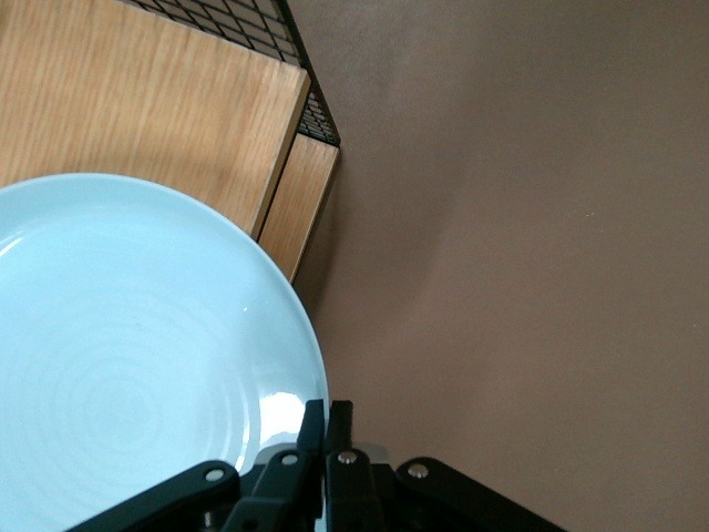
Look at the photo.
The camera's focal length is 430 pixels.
How far are the plate at (x=122, y=366) and the surface at (x=679, y=347) from each other? I get 14.5 inches.
If I'm looking through this camera, how far away is the plate at (x=122, y=366)? The depth is 6.7 inches.
what is distance of the surface at (x=678, y=420) to the camera 12.8 inches, roughly.
If you measured from the camera, would the surface at (x=490, y=311) or the surface at (x=86, y=187) be closer? The surface at (x=86, y=187) is in front.
Find which of the surface at (x=252, y=119) and the surface at (x=367, y=391) lies farther from the camera. The surface at (x=367, y=391) lies farther out.
What distance is the surface at (x=213, y=484) from the camera at? Somewhere near 4.1 inches.
